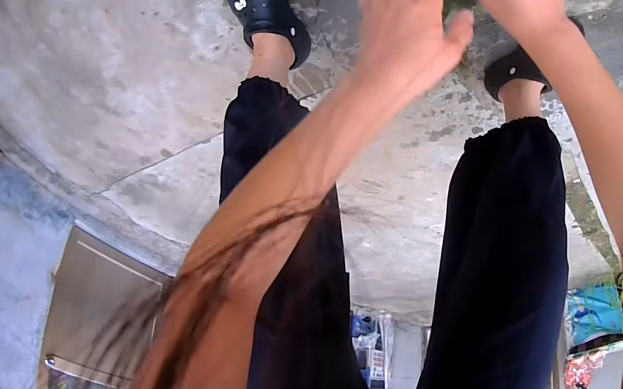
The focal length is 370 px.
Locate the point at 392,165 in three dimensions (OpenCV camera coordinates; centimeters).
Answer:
(25.5, -9.0, 114.1)

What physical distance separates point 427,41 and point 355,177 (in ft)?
3.229

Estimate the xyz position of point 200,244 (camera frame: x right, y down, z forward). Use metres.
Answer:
(-0.092, 0.042, 0.293)

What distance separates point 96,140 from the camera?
1.246 meters

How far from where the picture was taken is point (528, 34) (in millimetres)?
248

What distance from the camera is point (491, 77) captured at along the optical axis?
733 millimetres

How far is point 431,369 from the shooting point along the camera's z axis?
0.532 metres

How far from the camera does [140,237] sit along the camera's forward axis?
2.123 meters

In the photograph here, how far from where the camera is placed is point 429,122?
3.040 ft

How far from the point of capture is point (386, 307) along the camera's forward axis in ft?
10.643

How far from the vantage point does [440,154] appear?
104.8 cm

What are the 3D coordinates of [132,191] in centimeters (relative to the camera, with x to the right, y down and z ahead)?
(-89.9, 1.2, 168.9)

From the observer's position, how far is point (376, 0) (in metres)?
0.272
